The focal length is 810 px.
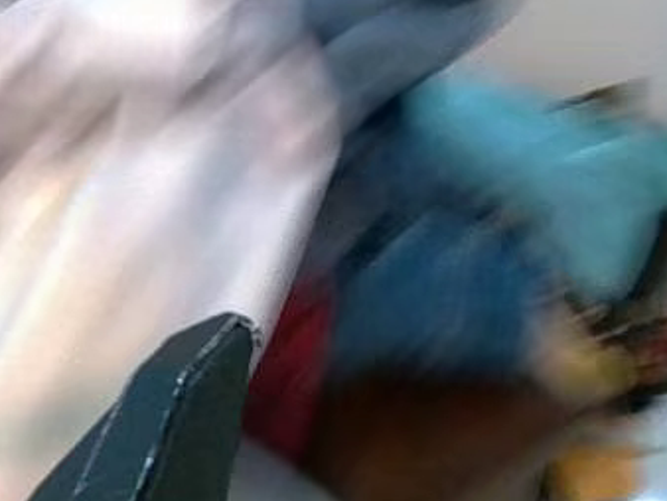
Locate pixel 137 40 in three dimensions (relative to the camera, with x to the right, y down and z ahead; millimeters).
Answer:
(-59, -64, 255)

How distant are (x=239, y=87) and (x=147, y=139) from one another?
0.042 meters

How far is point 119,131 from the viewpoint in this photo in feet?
0.810

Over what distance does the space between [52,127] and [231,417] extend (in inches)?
6.89

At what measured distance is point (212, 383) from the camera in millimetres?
98

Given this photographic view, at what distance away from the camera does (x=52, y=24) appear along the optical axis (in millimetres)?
263

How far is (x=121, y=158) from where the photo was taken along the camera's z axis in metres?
0.238

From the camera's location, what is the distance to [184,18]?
0.263 m

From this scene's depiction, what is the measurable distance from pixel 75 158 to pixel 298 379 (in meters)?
0.094

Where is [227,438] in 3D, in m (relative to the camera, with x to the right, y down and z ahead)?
(-0.013, 0.023, 0.105)

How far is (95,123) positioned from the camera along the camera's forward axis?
0.251 metres

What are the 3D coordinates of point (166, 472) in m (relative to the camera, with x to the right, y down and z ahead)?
(-0.016, 0.022, 0.083)

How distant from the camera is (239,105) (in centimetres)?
27.0

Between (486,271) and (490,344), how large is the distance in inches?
1.06

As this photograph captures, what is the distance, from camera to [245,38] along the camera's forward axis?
0.281m

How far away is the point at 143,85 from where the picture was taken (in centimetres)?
25.2
